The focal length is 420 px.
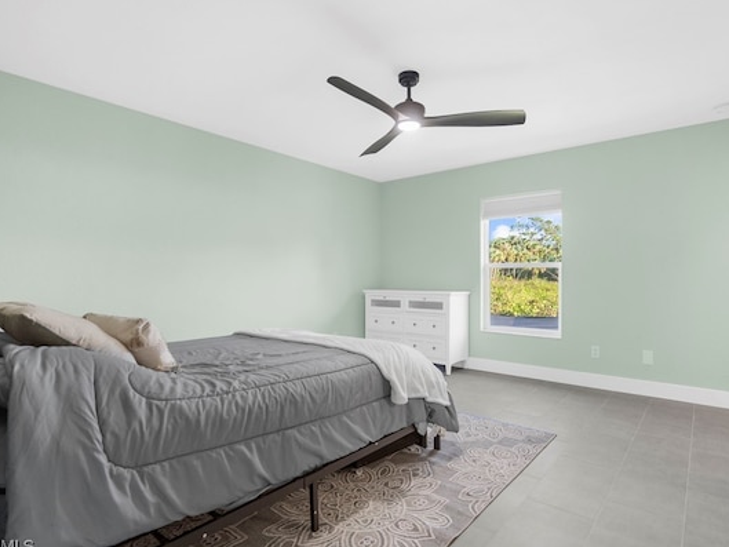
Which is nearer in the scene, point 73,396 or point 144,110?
point 73,396

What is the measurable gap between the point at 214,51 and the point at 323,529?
2690mm

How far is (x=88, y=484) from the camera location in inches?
50.1

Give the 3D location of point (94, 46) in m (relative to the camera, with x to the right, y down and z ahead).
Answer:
(-1.60, -1.35, 2.56)

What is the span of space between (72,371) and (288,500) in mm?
1270

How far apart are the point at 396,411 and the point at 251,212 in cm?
279

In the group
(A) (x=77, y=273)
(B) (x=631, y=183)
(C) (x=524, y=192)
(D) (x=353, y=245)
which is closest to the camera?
(A) (x=77, y=273)

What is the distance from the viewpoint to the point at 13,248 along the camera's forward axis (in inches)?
115

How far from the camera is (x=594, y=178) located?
418 cm

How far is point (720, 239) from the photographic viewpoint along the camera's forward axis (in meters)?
3.53

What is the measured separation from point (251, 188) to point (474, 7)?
9.50 feet

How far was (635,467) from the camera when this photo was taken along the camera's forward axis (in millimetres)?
2439

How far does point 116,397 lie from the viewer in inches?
55.0

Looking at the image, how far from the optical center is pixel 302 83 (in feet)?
9.76

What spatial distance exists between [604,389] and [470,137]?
281cm

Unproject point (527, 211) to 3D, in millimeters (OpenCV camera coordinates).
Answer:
(1854, -706, 4709)

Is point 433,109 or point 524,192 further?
point 524,192

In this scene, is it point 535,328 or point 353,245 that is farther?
point 353,245

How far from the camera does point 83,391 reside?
1.34 m

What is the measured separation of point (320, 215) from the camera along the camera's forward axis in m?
5.12

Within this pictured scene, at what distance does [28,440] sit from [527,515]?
200 cm

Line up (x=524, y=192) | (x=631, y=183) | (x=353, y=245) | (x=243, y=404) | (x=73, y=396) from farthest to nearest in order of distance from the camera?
(x=353, y=245)
(x=524, y=192)
(x=631, y=183)
(x=243, y=404)
(x=73, y=396)

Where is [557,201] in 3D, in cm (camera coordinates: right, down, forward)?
(209, -78, 447)
